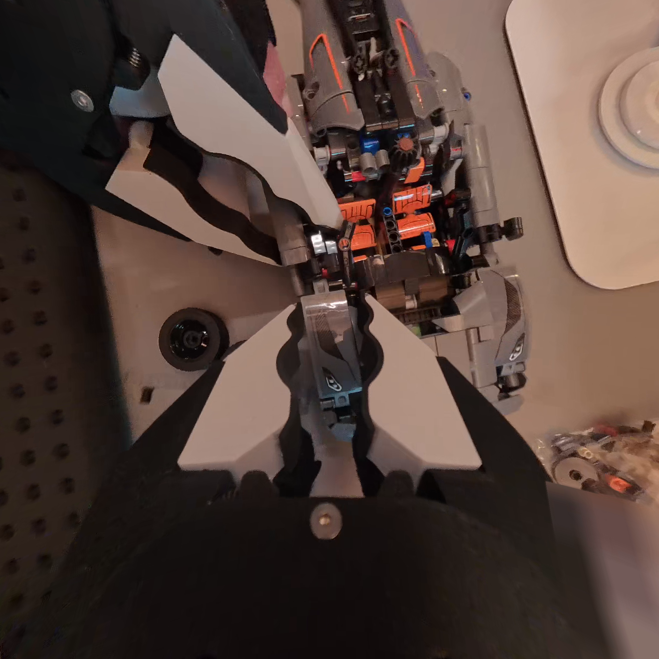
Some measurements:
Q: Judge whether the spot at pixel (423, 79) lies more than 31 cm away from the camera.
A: No.
